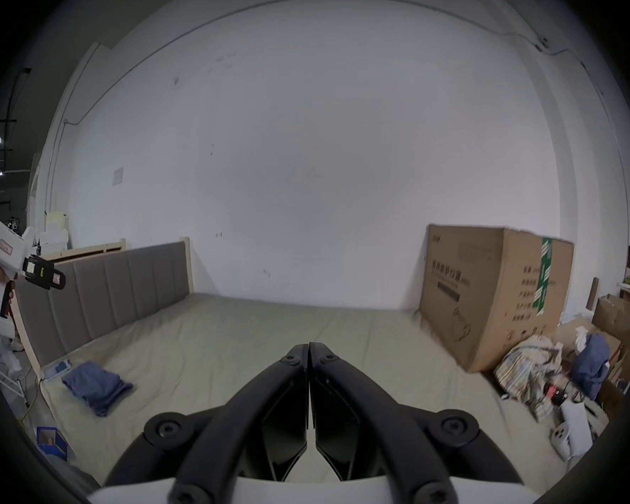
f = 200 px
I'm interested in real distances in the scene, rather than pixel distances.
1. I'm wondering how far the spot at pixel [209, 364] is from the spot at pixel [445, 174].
~1.436 m
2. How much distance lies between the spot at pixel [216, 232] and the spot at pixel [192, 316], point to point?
~0.551 m
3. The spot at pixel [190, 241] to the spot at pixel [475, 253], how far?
~1.582 m
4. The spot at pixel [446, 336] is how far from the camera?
~0.702 m
